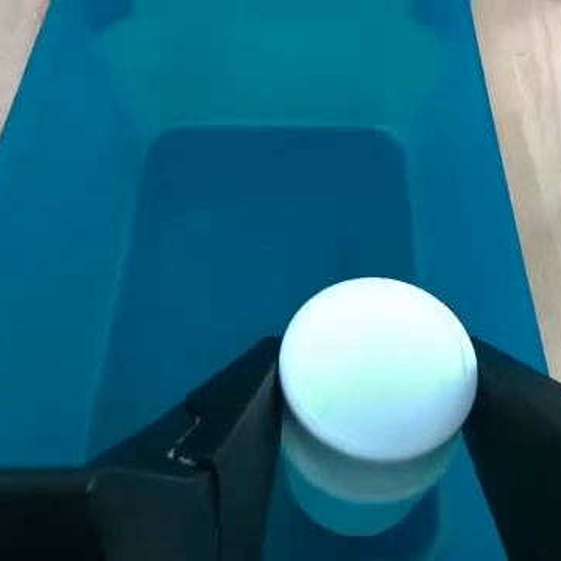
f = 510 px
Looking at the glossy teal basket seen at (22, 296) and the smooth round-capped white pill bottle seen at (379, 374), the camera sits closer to the smooth round-capped white pill bottle.
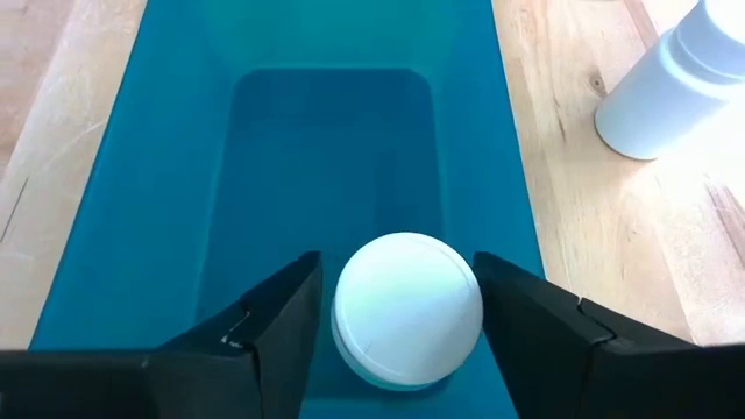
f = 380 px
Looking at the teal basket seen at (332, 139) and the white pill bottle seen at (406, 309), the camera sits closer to the white pill bottle.
